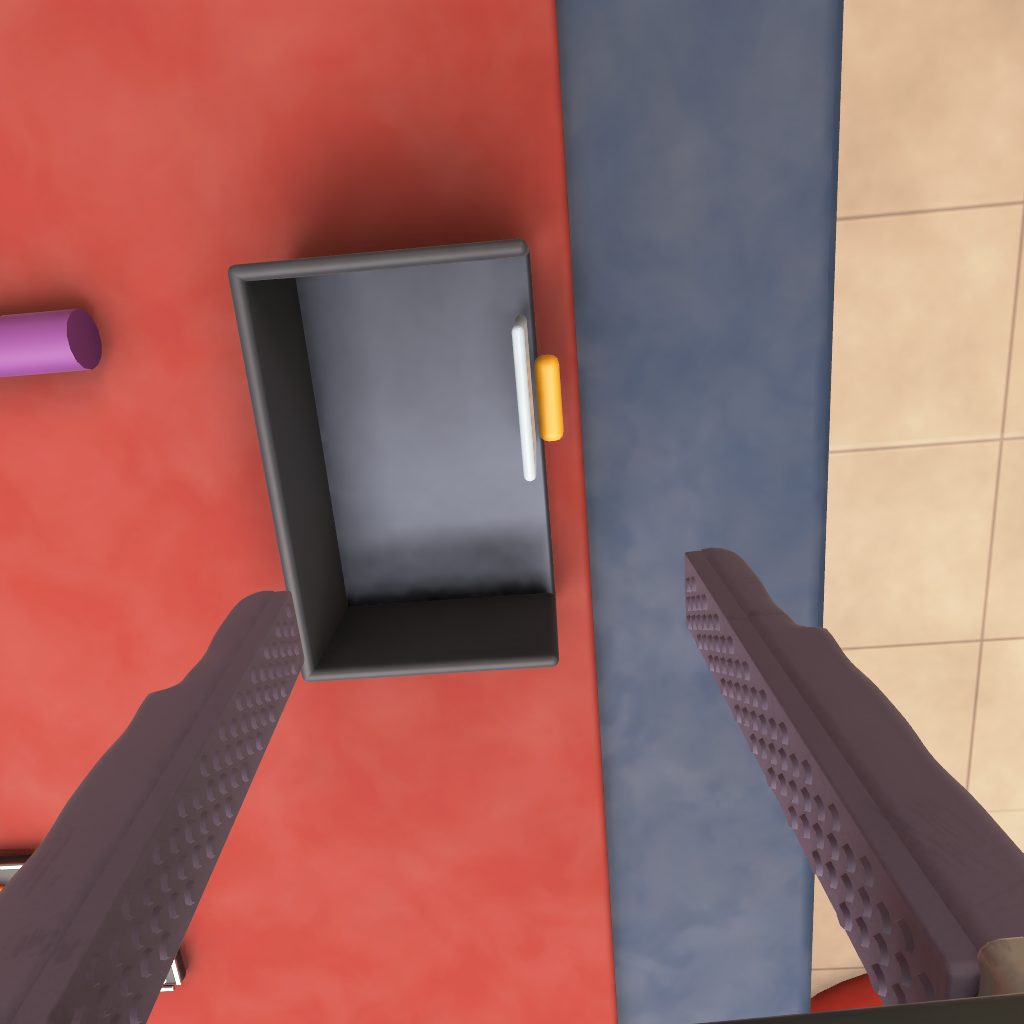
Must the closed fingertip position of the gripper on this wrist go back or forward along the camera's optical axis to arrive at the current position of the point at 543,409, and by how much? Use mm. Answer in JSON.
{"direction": "forward", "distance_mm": 92}

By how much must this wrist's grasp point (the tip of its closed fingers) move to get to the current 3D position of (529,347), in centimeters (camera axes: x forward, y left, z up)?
(12.9, -1.1, 8.1)

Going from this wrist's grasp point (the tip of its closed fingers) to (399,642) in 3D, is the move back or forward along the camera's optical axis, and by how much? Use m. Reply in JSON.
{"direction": "forward", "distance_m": 0.125}

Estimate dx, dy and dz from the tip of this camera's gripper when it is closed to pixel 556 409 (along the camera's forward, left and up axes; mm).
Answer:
(92, -19, 53)

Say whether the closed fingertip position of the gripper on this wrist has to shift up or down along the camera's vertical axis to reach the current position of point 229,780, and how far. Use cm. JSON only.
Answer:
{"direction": "down", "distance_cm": 2.1}

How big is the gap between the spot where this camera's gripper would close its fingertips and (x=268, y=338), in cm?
13.8

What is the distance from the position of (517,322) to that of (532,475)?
0.049m

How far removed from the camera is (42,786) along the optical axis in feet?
1.202

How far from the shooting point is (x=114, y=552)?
1.083ft

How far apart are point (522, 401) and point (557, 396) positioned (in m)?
0.013

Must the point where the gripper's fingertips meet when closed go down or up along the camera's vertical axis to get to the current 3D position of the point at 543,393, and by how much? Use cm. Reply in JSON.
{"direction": "up", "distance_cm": 5.8}

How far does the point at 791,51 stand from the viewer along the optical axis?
27.5cm

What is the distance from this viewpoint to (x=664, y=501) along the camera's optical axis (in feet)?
1.065

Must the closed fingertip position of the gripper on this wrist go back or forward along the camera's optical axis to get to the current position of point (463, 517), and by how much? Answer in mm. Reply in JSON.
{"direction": "forward", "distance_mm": 150}

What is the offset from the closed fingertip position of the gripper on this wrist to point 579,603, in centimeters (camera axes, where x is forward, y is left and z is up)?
(16.4, -3.2, -1.8)

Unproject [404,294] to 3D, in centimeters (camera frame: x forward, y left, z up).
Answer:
(29.2, 3.9, 7.9)

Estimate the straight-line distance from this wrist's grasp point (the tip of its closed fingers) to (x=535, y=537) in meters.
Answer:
0.152

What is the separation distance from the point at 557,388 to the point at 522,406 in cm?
1.4

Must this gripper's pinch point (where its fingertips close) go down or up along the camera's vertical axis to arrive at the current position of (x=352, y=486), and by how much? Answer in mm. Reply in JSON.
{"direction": "up", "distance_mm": 30}

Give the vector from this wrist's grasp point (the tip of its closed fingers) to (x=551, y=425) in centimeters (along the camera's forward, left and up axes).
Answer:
(9.3, -1.7, 4.8)
